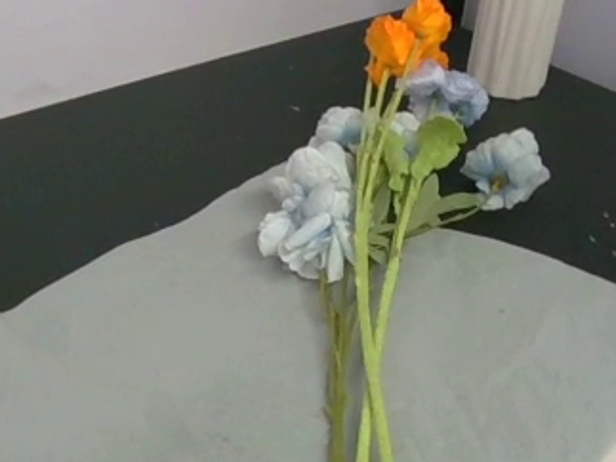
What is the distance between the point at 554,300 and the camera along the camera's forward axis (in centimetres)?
49.9

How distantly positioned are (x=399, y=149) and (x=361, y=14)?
0.432m

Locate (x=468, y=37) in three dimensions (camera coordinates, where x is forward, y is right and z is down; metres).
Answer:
(0.915, 0.193, -0.232)

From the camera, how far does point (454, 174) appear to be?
2.122ft

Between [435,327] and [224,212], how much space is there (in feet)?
0.633

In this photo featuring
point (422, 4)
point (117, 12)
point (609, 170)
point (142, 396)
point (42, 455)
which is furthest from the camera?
point (117, 12)

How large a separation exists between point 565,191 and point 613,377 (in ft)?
0.747

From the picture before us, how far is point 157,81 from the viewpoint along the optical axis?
77.3cm

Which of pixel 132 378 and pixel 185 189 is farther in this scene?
pixel 185 189

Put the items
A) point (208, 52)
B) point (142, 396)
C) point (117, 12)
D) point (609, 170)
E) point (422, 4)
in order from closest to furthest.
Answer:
1. point (142, 396)
2. point (422, 4)
3. point (609, 170)
4. point (117, 12)
5. point (208, 52)

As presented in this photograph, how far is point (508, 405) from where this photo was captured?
16.89 inches

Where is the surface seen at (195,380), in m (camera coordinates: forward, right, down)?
(0.439, -0.067, 0.089)

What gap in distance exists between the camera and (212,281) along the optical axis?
1.685 ft

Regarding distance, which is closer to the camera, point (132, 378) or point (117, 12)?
point (132, 378)

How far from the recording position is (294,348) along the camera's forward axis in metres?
0.465

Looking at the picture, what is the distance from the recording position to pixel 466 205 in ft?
1.866

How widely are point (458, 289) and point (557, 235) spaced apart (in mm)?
119

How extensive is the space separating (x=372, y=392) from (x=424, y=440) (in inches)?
1.54

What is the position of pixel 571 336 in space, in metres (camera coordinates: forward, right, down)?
(0.473, 0.168, 0.068)

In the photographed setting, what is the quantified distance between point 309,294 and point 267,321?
3.9cm

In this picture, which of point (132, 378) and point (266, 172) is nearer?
point (132, 378)

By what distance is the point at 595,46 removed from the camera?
2.890 feet

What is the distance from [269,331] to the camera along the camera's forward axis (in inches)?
18.73
